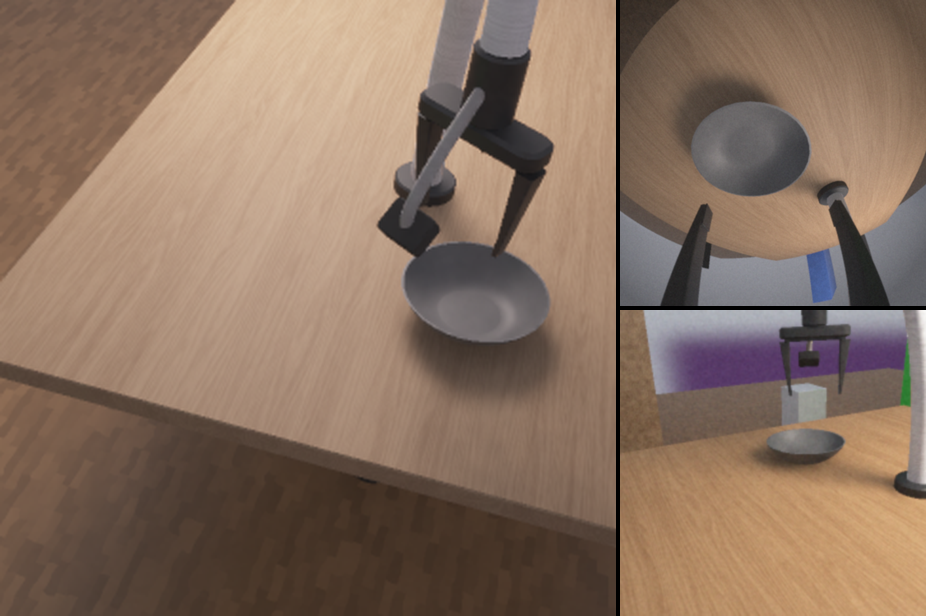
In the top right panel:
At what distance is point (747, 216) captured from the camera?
0.40 metres

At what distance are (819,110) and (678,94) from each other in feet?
0.72

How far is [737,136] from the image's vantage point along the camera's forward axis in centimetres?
21.9

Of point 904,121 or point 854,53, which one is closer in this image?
point 854,53

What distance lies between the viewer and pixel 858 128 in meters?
0.24

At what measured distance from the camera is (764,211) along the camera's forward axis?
0.39 m

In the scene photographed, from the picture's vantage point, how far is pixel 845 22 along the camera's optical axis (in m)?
0.12

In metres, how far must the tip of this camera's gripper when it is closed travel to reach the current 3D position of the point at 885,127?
0.30

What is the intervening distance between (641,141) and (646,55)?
175 millimetres

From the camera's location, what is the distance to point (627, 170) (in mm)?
240

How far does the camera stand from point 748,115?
193 mm

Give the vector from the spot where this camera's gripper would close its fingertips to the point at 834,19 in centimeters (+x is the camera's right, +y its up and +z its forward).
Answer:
(9.1, 22.9, 1.0)

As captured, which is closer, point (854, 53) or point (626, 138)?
point (854, 53)

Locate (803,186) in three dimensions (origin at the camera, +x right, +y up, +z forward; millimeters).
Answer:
(75, -80, 328)

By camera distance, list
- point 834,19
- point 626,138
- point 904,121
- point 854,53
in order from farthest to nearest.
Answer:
1. point 904,121
2. point 626,138
3. point 854,53
4. point 834,19

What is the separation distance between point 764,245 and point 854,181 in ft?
1.91

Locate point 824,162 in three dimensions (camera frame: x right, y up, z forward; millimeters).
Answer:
(109, -21, 285)

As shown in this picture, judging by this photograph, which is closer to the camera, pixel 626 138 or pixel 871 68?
pixel 871 68

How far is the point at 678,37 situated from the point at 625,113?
183 millimetres

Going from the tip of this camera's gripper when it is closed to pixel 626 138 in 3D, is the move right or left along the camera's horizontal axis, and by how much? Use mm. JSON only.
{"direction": "left", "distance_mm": 317}

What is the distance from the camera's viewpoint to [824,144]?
25.4cm

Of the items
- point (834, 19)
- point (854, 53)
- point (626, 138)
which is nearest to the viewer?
point (834, 19)

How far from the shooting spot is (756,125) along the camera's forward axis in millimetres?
211

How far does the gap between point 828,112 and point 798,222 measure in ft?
1.36

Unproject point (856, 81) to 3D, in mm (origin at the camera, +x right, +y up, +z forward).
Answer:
(137, 114, 180)

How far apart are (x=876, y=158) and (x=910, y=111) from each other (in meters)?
0.16
